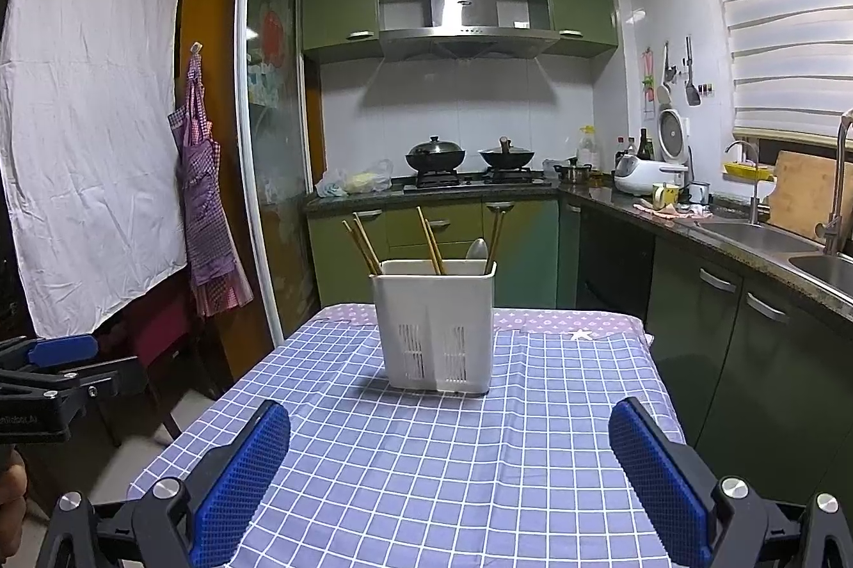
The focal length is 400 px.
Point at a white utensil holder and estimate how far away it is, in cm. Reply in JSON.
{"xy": [435, 323], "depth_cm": 46.5}
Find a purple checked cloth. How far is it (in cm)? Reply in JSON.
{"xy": [449, 542], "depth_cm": 28.9}
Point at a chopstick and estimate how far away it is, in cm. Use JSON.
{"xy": [435, 254], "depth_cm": 49.5}
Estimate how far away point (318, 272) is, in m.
2.013
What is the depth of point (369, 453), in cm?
40.1
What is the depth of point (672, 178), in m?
1.483
